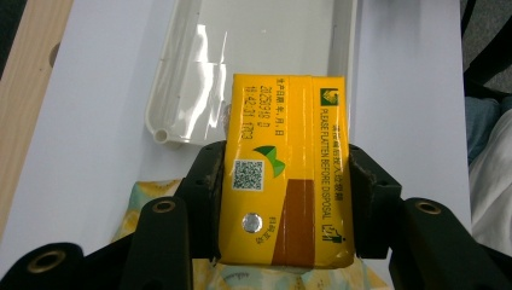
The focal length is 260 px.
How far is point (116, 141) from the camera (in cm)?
31.2
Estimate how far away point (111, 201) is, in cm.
29.7
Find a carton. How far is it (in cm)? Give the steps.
Pixel: (284, 175)
Endpoints: (285, 264), (294, 76)
Span in the image = sqrt((294 - 285)^2 + (264 - 76)^2) = 188 px
Physical span ≈ 6.5 cm
Distance from the camera = focal length * physical span / span in the image = 260 * 6.5 / 188 = 9.0 cm
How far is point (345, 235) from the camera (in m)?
0.079
